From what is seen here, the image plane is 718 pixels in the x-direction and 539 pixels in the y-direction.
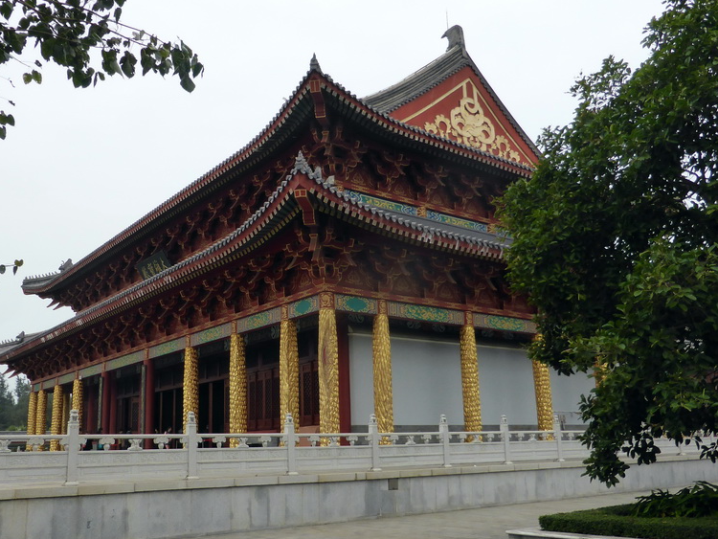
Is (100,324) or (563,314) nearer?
(563,314)

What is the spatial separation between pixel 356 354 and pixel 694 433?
30.9 ft

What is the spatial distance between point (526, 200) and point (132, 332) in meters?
17.2

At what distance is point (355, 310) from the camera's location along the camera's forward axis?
15.9 metres

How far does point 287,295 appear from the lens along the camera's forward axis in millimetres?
16704

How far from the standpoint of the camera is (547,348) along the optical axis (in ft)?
31.7

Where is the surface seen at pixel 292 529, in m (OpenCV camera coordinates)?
(-1.12, 4.39, 12.03)

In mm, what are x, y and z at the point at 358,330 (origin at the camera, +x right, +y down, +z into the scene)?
(-18, 1448, 17028)

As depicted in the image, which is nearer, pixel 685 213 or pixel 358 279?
pixel 685 213

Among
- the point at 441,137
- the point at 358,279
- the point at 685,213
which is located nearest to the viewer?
the point at 685,213

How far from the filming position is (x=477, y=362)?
1856 centimetres

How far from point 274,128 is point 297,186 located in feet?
15.7

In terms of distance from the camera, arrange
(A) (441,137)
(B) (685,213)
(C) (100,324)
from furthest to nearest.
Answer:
(C) (100,324), (A) (441,137), (B) (685,213)

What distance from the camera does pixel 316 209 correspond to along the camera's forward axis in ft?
47.6

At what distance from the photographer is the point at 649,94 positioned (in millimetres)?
8565

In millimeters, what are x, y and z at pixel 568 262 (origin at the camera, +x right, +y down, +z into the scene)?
(2565, -80, 8986)

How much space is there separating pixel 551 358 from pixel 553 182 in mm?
2319

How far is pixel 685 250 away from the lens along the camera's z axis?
27.3 feet

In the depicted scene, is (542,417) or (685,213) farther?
(542,417)

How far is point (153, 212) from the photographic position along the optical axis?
23.7 m

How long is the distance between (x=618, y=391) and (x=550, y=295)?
6.39 feet

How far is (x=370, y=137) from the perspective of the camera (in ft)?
61.8

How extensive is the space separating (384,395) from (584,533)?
773 cm
